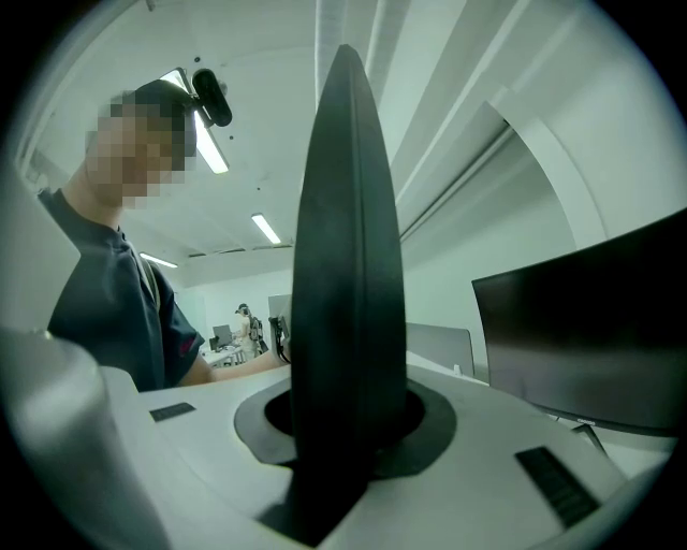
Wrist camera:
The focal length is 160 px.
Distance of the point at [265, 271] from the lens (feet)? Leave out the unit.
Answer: 13
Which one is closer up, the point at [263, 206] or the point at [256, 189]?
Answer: point at [256, 189]
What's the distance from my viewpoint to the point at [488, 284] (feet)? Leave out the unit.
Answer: 1
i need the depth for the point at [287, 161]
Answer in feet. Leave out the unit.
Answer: 6
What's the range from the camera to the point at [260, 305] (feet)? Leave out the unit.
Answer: 13
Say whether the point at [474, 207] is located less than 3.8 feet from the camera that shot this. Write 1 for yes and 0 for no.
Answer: 1
